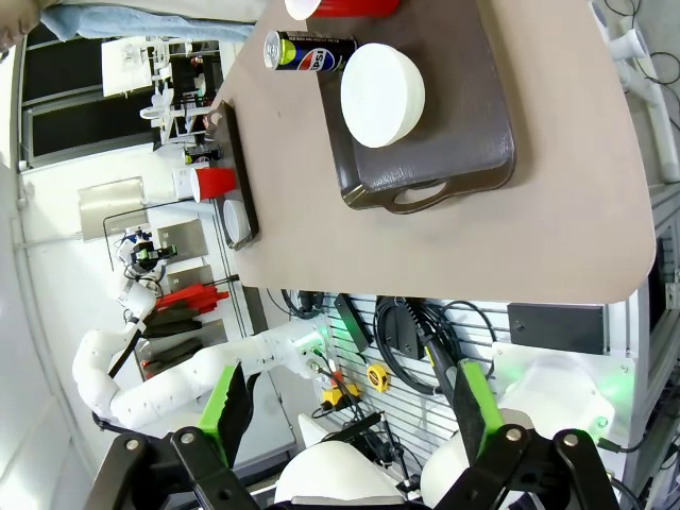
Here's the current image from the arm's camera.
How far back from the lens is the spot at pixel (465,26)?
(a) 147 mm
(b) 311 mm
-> (b) 311 mm
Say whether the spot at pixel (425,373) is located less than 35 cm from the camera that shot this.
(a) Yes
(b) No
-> (b) No
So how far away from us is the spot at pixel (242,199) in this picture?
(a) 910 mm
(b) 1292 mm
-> (a) 910 mm
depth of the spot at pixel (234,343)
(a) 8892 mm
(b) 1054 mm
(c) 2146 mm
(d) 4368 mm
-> (b) 1054 mm
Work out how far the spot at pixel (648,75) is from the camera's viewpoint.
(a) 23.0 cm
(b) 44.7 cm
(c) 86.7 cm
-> (c) 86.7 cm
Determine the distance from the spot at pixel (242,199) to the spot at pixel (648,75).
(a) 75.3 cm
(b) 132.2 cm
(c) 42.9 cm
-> (b) 132.2 cm
